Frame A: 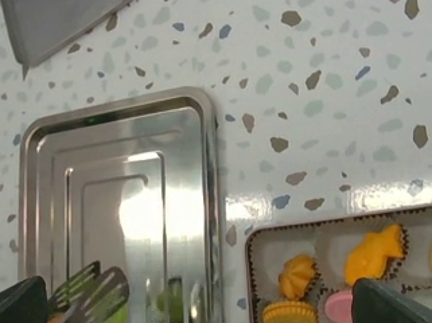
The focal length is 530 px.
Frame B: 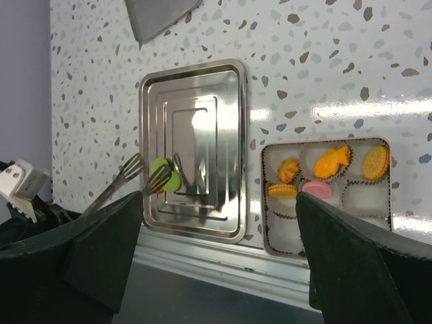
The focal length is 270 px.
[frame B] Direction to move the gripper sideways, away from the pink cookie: left.
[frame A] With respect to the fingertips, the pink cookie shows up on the right side of the frame.
